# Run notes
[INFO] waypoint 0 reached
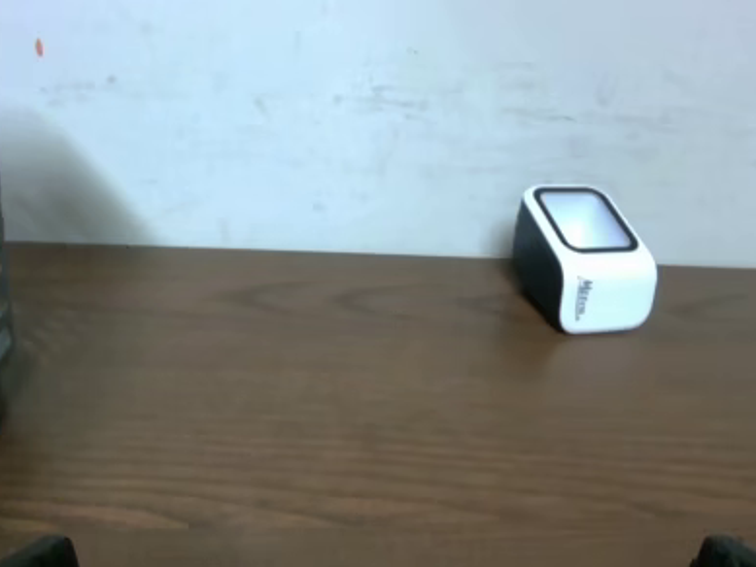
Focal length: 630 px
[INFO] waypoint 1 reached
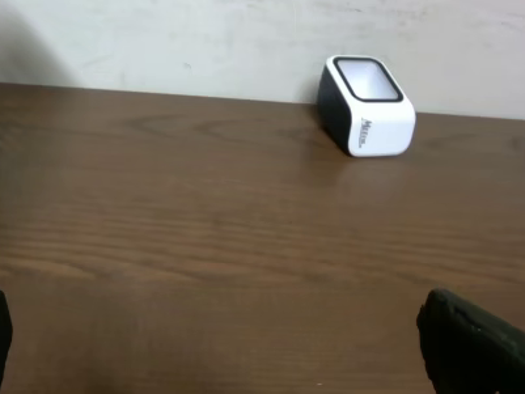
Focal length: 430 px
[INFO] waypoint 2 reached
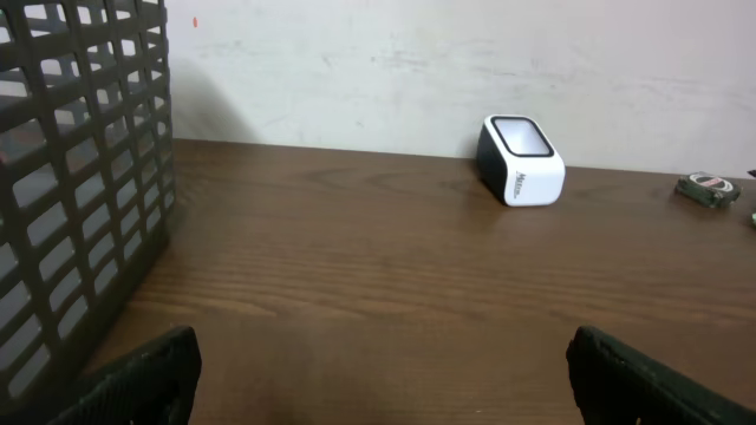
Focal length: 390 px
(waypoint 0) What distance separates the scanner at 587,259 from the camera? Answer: Roughly 48.6 centimetres
